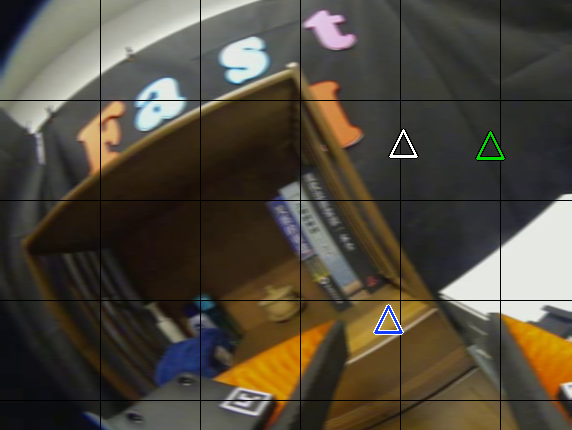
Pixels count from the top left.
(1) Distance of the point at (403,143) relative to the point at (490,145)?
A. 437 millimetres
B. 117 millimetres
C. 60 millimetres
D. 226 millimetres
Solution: A. 437 millimetres
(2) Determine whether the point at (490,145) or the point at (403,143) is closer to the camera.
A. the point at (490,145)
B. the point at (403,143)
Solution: A. the point at (490,145)
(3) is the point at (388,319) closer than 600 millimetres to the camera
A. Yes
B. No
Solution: A. Yes
